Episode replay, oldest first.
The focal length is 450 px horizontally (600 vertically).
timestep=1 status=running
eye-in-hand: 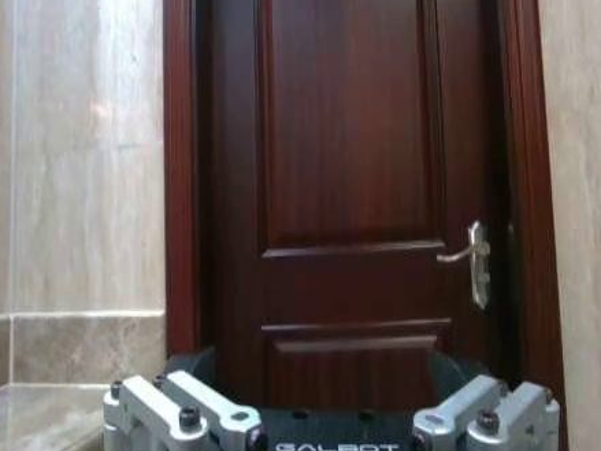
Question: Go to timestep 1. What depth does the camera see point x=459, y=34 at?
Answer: Around 104.6 centimetres.

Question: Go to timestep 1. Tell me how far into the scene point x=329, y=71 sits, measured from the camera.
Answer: Depth: 107.4 centimetres.

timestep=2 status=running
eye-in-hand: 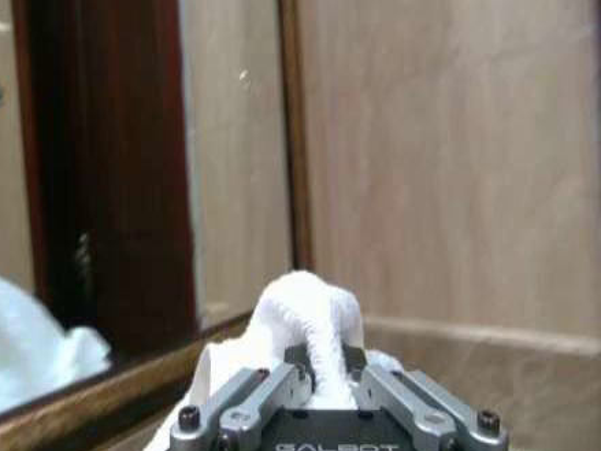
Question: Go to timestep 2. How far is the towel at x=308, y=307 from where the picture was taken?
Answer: Roughly 21.2 centimetres.

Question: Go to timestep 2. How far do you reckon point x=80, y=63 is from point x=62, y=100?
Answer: Roughly 11.7 centimetres in a straight line.

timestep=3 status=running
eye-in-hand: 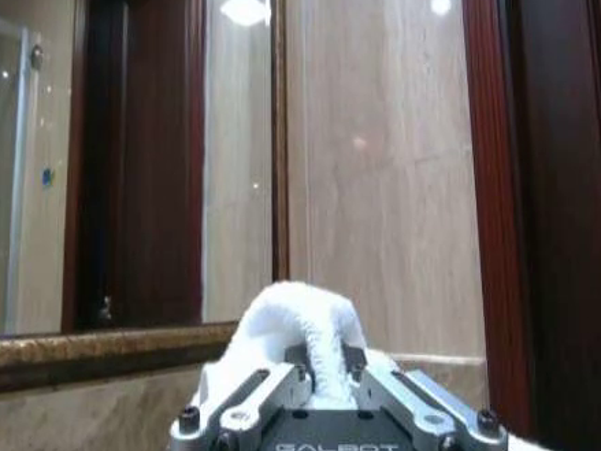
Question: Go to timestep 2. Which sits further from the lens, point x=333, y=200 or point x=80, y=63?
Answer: Point x=80, y=63, it's more distant.

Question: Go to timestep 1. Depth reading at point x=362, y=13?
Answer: The depth is 107.4 centimetres.

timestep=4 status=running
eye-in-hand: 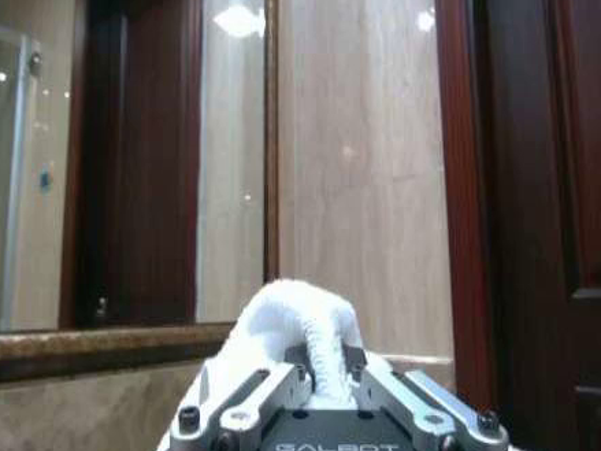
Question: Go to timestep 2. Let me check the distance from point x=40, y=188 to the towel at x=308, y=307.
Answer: I get 136.0 centimetres.

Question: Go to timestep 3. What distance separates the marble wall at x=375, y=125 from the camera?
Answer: Roughly 95.2 centimetres.

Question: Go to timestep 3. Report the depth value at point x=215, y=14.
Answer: I'd say 127.9 centimetres.

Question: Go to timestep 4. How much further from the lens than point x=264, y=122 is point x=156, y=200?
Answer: Around 49.7 centimetres deeper.

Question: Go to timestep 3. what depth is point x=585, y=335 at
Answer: Maybe 76.8 centimetres.

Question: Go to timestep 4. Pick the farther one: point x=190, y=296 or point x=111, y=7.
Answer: Farther: point x=111, y=7

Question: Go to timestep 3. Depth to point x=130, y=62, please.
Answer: Looks like 164.8 centimetres.

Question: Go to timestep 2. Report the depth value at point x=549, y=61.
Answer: I'd say 56.8 centimetres.

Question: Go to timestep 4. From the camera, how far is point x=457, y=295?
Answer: Its depth is about 84.7 centimetres.

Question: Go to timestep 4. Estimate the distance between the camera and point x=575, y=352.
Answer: That's 83.4 centimetres.

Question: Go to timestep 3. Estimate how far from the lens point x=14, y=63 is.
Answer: Point x=14, y=63 sits about 204.6 centimetres away.

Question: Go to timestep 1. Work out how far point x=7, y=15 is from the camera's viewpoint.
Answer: 105.9 centimetres or so.

